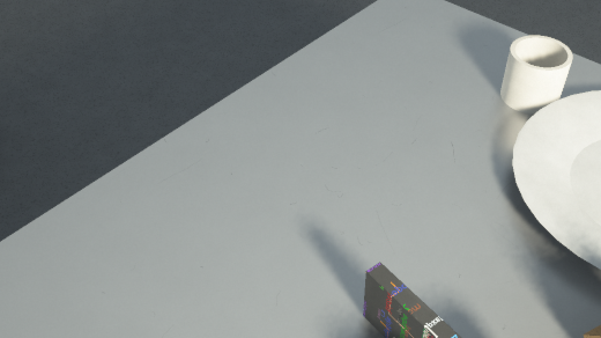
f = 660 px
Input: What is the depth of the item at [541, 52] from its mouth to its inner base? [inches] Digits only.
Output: 2.0
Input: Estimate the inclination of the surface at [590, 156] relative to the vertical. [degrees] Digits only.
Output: 90
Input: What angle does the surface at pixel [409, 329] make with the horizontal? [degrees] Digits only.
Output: 90
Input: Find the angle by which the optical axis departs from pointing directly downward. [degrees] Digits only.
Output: 46
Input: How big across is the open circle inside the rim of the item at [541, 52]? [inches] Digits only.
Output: 2.1
